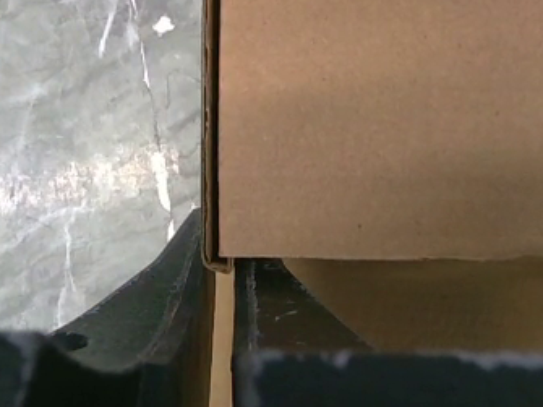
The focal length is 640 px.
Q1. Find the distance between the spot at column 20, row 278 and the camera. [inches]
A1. 7.9

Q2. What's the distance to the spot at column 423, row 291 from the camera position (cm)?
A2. 20.2

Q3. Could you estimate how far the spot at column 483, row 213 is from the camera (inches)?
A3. 4.1

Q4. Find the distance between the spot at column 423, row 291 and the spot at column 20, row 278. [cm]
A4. 12.7

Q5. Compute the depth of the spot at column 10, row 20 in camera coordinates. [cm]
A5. 20.4

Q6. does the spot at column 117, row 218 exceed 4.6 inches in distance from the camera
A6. yep

